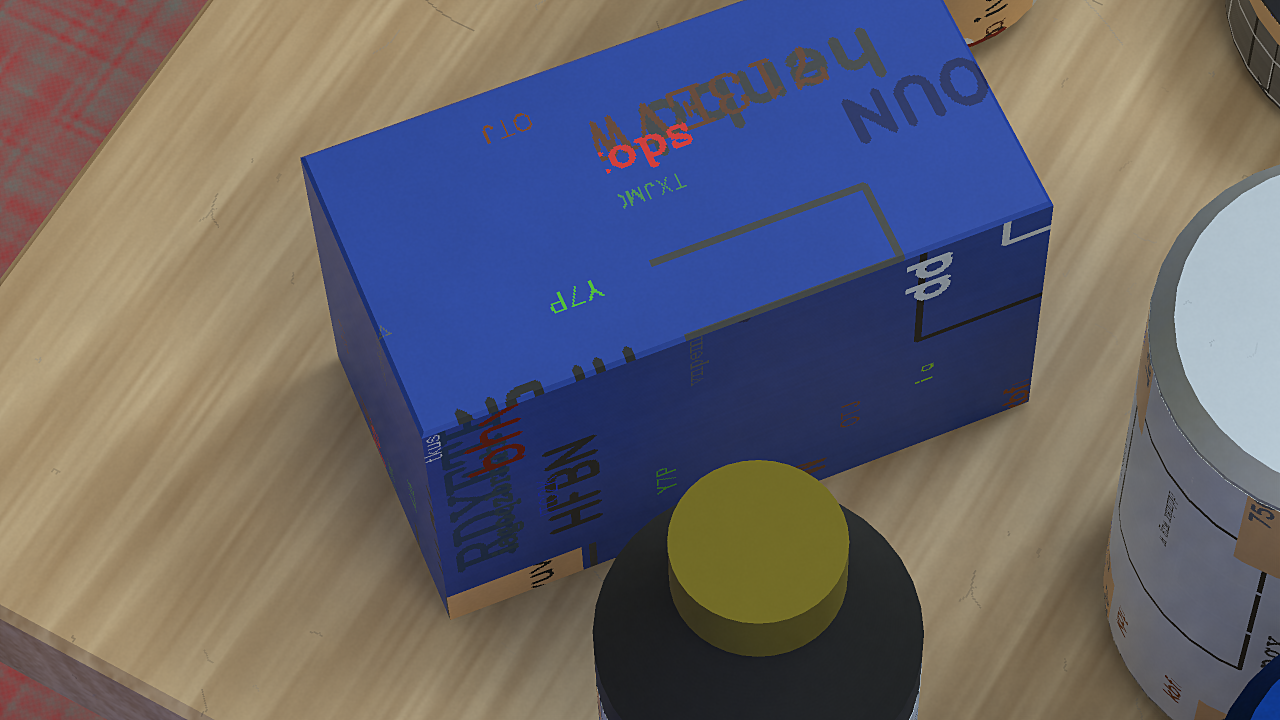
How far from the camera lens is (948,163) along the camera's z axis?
73.6 centimetres

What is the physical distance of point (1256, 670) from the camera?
28.47 inches

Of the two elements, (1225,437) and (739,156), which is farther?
(739,156)

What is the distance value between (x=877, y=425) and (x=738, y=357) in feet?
0.186

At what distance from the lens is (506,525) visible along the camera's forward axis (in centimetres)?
75.4

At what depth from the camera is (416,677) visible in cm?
77.4

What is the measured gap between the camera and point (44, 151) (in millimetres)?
1624

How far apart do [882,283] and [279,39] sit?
0.176 metres

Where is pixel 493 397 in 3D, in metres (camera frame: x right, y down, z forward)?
(-0.026, 0.007, 0.715)

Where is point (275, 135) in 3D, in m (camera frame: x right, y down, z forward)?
(-0.076, -0.047, 0.835)

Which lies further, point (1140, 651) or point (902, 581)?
point (1140, 651)

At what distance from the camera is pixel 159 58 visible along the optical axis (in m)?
1.644

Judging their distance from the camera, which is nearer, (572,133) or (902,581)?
(902,581)

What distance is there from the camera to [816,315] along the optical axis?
73.2 cm

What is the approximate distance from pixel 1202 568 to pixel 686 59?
13.7cm

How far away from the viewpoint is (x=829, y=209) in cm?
73.2
